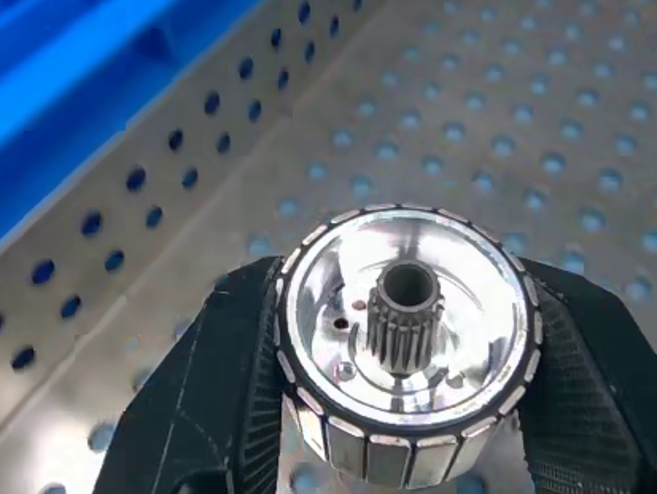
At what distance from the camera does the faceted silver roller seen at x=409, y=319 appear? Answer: around 0.079 meters
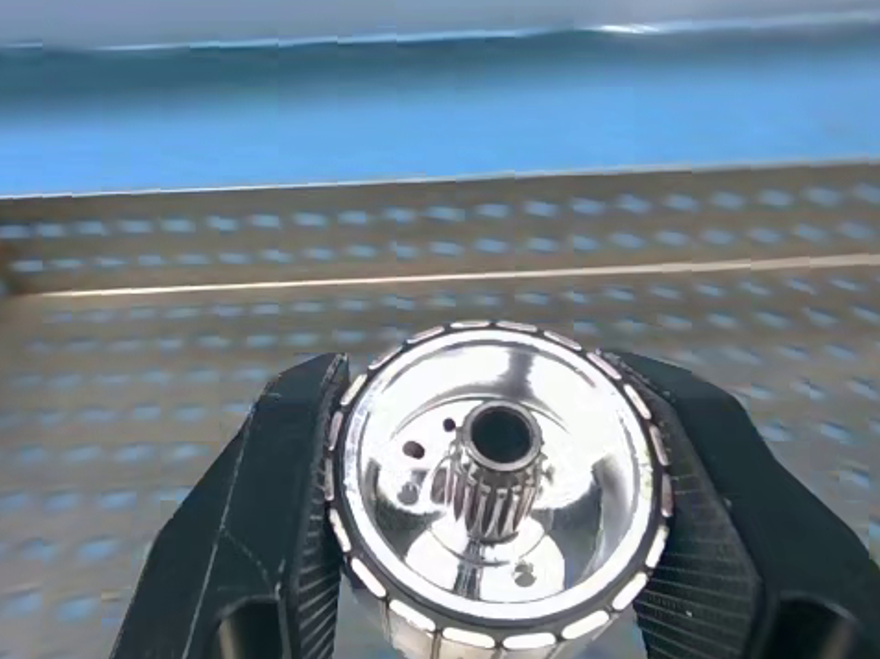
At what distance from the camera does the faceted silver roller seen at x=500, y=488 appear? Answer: around 0.074 meters
